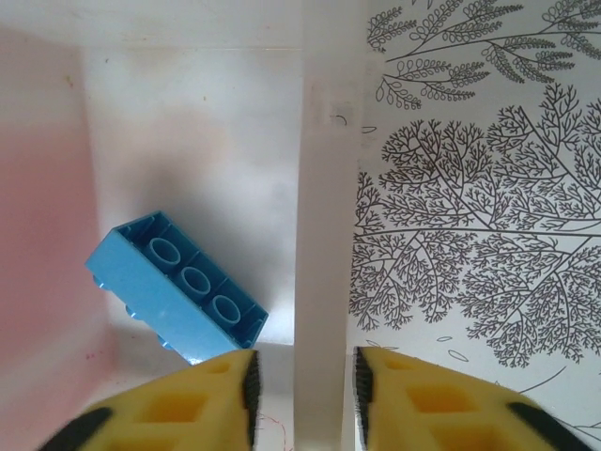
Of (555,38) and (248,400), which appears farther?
(555,38)

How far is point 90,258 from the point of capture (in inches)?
4.87

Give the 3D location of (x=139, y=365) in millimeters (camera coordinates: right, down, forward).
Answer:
(-78, 67, 173)

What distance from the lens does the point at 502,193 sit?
0.13 metres

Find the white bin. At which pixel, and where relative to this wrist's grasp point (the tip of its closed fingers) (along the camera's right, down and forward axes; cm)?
(324, 235), offset (0.3, -3.4, -2.7)

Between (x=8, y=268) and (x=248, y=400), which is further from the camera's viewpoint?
(x=8, y=268)

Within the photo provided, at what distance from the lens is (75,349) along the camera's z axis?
14.6cm

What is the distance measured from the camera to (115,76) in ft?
0.47

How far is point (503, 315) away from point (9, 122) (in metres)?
0.19

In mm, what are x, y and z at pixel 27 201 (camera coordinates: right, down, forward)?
(-93, -8, 123)

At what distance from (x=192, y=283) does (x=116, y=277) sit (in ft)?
0.08

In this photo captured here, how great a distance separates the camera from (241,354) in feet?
0.28

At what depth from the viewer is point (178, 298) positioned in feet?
0.41

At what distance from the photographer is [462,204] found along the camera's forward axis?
0.14 m

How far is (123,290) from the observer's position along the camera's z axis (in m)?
0.12

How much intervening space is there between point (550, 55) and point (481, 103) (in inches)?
1.01

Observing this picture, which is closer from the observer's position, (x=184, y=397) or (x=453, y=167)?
(x=184, y=397)

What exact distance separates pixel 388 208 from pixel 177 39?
10.2 cm
